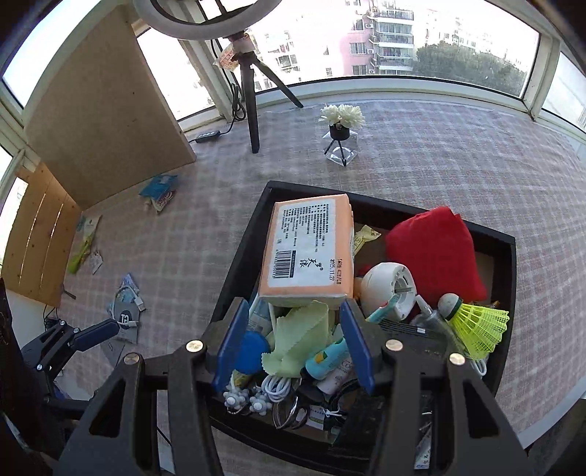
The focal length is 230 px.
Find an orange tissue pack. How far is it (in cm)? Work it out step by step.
Position in the image: (307, 245)
Opposite edges: (264, 250), (352, 252)
Size in the image = √((352 − 264)² + (252 − 250)²) = 88 px
Physical size ≈ 8.9 cm
Depth = focal length × physical size ÷ size in the image = 230 × 8.9 ÷ 88 = 23.3 cm
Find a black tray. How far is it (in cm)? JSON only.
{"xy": [238, 257], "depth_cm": 26.9}
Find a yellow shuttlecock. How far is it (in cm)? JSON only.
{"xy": [477, 326], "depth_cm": 15.7}
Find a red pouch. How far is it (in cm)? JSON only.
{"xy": [436, 249], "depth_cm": 20.8}
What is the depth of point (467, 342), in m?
0.164
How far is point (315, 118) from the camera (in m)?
0.406
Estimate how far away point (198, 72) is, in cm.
33.8
